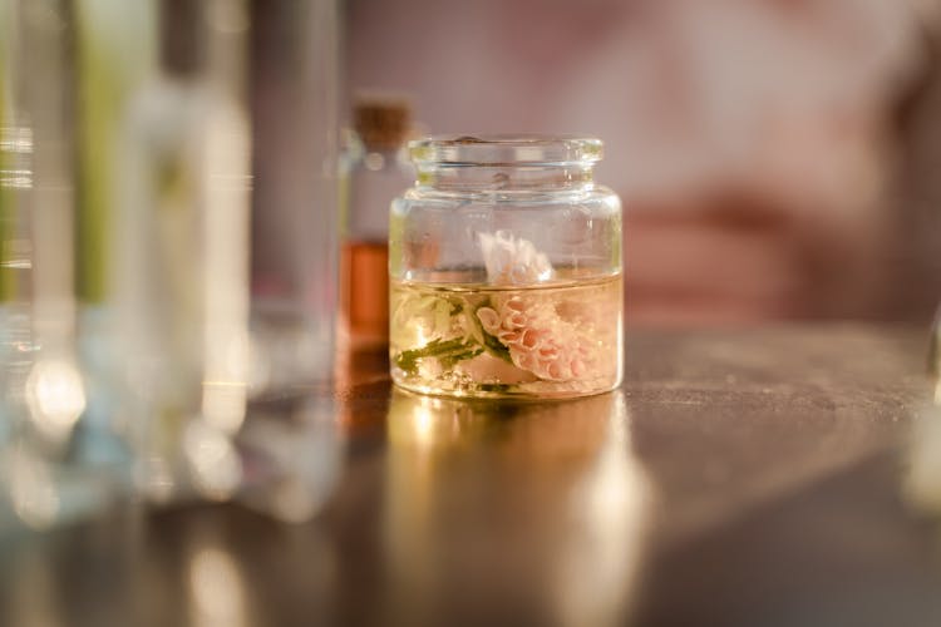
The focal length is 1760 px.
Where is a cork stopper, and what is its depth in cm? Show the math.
Pixel: (382, 122)
Edges: (354, 118), (410, 127)
Span in pixels = √((410 − 354)² + (127 − 118)²) = 57 px
True span ≈ 1.6 cm
Distance from the camera = focal length × true span / span in pixels = 1760 × 1.6 / 57 = 49.4 cm
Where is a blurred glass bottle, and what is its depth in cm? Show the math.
Pixel: (370, 216)
Edges: (360, 344), (380, 100)
Span in pixels = √((380 − 360)² + (344 − 100)²) = 245 px
True span ≈ 7.0 cm
Distance from the camera = focal length × true span / span in pixels = 1760 × 7.0 / 245 = 50.3 cm
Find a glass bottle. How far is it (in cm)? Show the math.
Pixel: (507, 270)
Edges: (505, 137), (507, 395)
Span in pixels = √((507 − 505)² + (395 − 137)²) = 258 px
True span ≈ 6.4 cm
Distance from the camera = focal length × true span / span in pixels = 1760 × 6.4 / 258 = 43.7 cm
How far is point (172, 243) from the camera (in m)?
0.604
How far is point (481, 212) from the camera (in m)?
0.435
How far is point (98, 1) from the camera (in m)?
0.584
